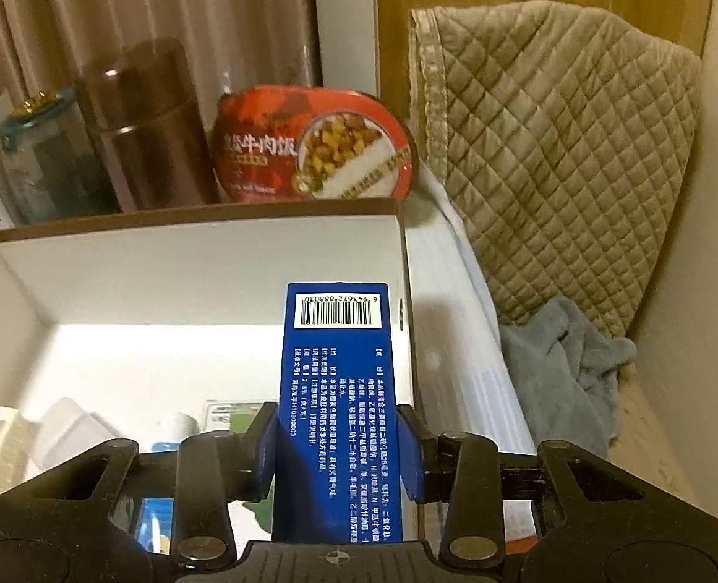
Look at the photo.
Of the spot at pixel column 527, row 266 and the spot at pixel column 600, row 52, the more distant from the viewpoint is the spot at pixel column 527, row 266.
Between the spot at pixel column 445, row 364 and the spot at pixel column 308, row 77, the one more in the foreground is the spot at pixel column 445, row 364.
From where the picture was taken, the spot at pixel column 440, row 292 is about 38.1 centimeters away.
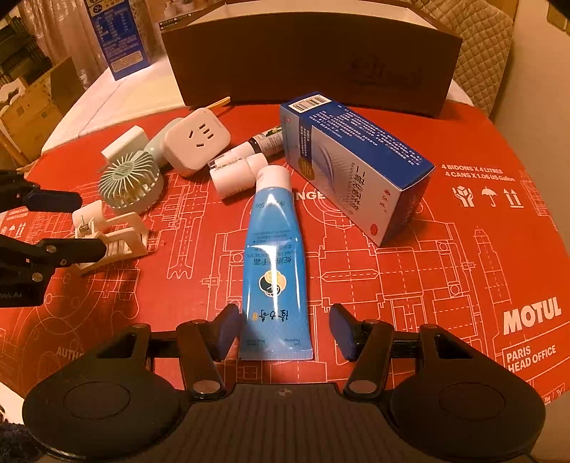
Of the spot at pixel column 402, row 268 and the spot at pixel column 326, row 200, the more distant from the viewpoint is the spot at pixel column 326, row 200.
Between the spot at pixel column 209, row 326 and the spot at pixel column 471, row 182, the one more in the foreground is the spot at pixel column 209, row 326.
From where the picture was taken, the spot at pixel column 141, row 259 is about 19.9 centimeters away.
